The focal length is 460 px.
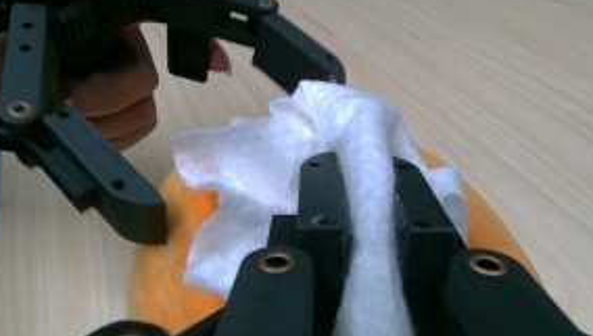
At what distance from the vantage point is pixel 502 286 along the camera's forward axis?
0.062 m

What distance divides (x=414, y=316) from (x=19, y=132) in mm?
112

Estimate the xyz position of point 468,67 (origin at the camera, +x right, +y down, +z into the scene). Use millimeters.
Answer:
(134, -78, 347)

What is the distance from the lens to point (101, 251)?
0.260 m

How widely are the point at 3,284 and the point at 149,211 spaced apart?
18.9cm

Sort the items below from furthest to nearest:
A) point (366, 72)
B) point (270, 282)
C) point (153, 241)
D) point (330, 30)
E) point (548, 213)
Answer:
point (330, 30)
point (366, 72)
point (548, 213)
point (153, 241)
point (270, 282)

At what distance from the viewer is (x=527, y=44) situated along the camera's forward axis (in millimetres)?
361

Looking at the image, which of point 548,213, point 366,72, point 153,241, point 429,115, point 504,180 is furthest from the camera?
point 366,72

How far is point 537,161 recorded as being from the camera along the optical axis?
263mm

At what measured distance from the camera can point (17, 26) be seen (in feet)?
0.478

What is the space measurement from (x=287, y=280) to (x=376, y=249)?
0.072ft

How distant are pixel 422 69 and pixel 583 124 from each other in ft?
0.397

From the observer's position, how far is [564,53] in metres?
0.345

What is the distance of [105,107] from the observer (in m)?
0.195

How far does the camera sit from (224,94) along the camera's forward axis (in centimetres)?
36.7

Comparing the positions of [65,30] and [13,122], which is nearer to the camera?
[13,122]

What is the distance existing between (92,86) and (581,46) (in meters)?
0.354

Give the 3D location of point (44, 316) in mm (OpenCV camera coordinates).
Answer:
(-126, 74, 233)

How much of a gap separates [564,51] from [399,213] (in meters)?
0.341

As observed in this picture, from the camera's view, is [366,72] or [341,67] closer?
[341,67]

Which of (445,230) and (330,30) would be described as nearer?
(445,230)

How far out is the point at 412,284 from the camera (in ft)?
0.251

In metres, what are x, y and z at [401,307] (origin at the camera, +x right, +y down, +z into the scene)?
(0.018, 0.023, 0.075)
